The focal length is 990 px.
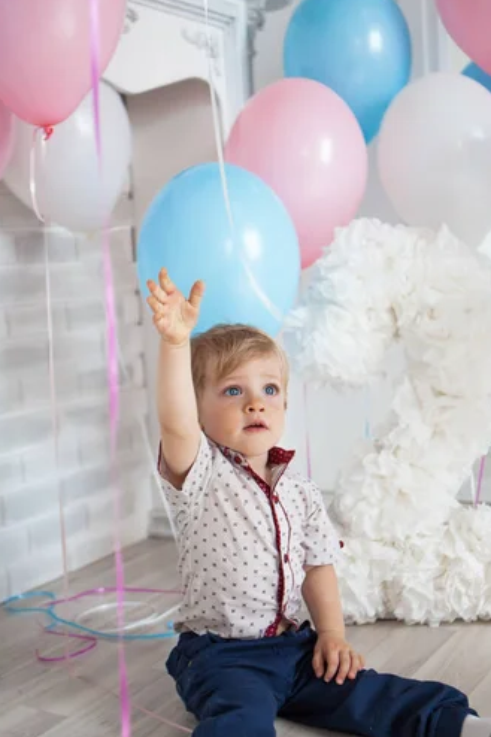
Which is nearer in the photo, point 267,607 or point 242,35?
point 267,607

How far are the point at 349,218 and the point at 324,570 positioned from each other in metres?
0.78

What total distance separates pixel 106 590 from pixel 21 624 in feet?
0.75

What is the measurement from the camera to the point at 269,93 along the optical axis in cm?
188

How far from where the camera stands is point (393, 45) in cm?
206

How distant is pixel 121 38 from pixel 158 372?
108 cm

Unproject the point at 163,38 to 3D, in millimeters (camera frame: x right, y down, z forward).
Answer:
(-181, -731, 2190)

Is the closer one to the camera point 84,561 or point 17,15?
point 17,15

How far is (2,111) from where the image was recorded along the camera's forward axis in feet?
5.40

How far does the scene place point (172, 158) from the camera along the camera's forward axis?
8.15 ft

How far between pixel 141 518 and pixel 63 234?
0.76 metres

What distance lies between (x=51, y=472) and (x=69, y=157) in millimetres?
778

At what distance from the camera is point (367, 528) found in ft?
5.97

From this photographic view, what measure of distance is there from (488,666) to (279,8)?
1.70m

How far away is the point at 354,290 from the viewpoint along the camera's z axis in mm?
1771

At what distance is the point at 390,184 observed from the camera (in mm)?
1962

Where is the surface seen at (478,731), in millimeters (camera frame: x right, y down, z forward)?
(299, 466, 1264)

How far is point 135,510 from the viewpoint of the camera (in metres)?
2.53

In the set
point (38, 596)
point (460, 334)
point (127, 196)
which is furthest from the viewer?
point (127, 196)

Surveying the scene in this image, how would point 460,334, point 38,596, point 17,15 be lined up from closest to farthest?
point 17,15 < point 460,334 < point 38,596

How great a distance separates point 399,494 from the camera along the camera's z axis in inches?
72.1

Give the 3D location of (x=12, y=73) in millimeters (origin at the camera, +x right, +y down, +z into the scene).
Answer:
(-341, -432, 1453)
